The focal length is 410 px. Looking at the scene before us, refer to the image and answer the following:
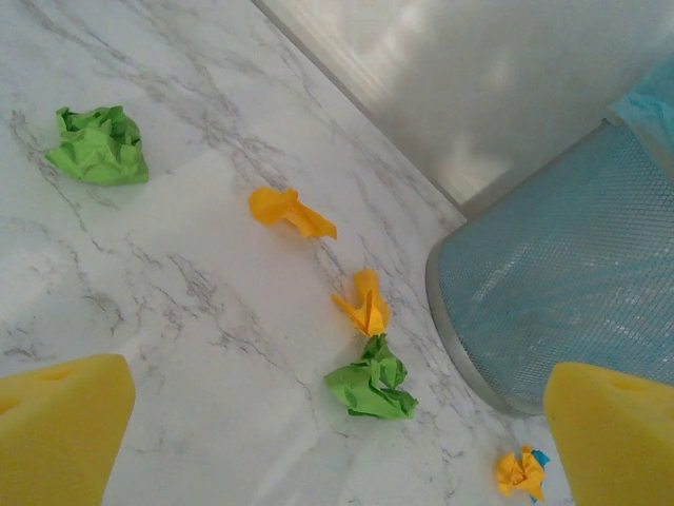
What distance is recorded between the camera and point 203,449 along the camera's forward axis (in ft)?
0.73

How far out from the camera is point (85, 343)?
0.691 ft

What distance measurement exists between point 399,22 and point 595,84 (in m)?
0.22

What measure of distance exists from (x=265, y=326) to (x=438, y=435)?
17.5cm

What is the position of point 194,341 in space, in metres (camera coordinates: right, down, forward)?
(-0.085, 0.054, 0.247)

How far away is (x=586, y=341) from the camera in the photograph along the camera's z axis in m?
0.31

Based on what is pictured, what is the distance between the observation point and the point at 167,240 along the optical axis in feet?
0.87

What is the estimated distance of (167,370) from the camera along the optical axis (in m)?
0.23

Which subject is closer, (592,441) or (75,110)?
(592,441)

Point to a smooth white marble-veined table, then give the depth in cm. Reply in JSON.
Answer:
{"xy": [191, 317], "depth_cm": 25.2}

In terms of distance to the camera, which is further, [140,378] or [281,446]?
[281,446]

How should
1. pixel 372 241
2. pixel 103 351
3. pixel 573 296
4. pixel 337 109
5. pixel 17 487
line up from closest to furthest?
1. pixel 17 487
2. pixel 103 351
3. pixel 573 296
4. pixel 372 241
5. pixel 337 109

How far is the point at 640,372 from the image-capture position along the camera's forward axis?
303 millimetres

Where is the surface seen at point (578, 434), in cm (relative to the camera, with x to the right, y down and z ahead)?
(5.0, 3.8, 8.4)

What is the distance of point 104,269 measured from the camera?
9.19 inches

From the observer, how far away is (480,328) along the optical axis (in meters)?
0.37

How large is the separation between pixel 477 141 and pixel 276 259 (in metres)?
0.33

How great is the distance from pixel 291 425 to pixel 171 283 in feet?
0.38

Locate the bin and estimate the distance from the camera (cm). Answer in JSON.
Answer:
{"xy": [569, 286], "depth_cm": 30.7}
